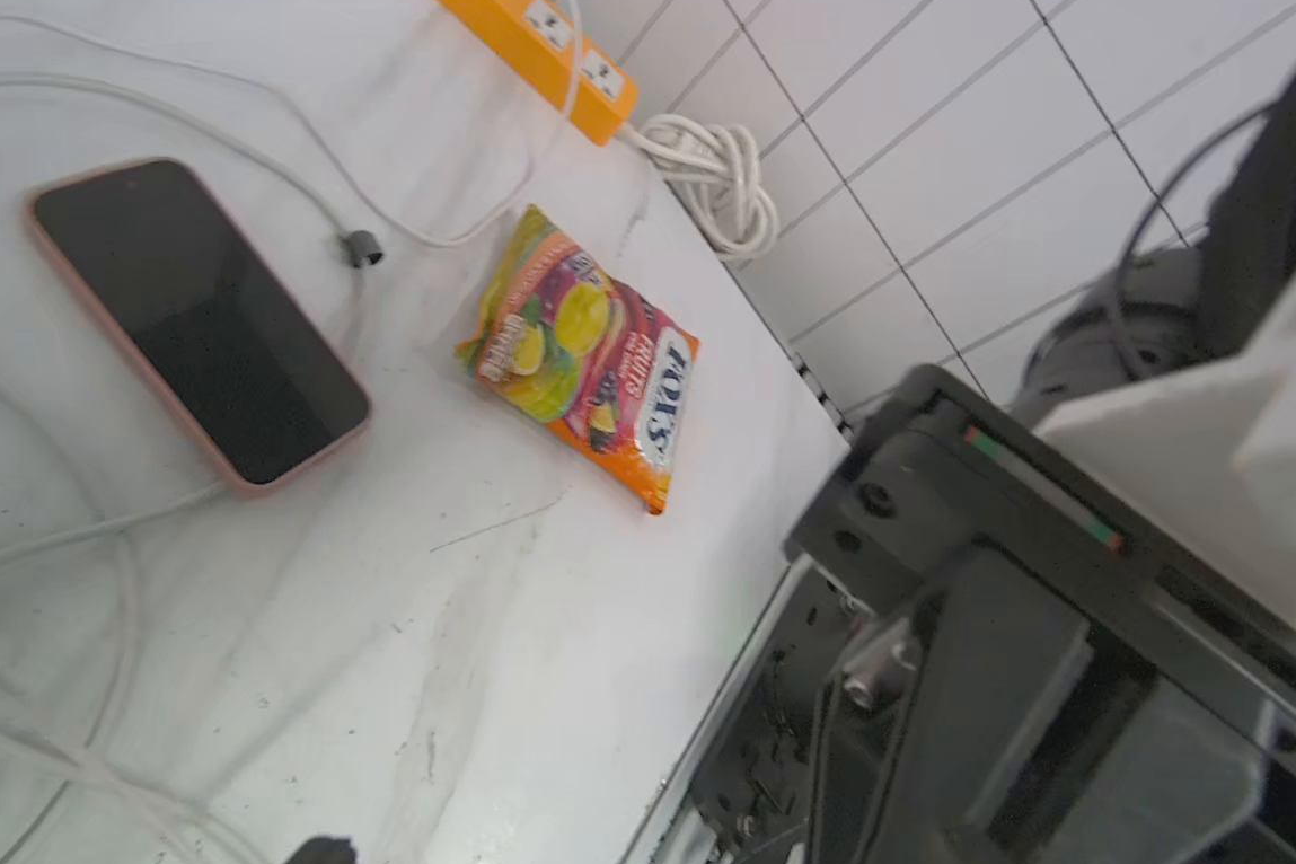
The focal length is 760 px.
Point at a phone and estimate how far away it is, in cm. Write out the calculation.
Position in the image: (199, 338)
Edge pixels: (139, 358), (263, 260)
Apparent span = sqrt((263 - 139)^2 + (358 - 260)^2) = 158 px
Actual span: about 7.0 cm
Depth = focal length * actual span / apparent span = 760 * 7.0 / 158 = 33.7 cm
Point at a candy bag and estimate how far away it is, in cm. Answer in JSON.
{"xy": [580, 360], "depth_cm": 43.8}
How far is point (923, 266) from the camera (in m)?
0.596
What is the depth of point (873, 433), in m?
0.144
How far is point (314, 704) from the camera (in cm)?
31.1
